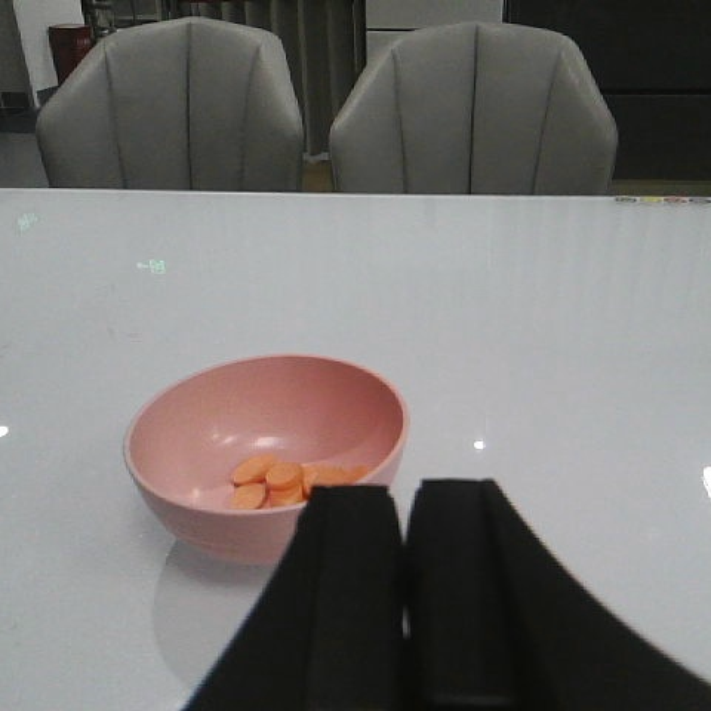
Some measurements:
Is the robot's tool lined up with the pink bowl at pixel (304,408), allowing 5 centimeters of error? (Y/N)
Answer:
N
After going 60 centimeters forward, am I still short of the pink bowl at pixel (304,408)? (Y/N)
Answer:
N
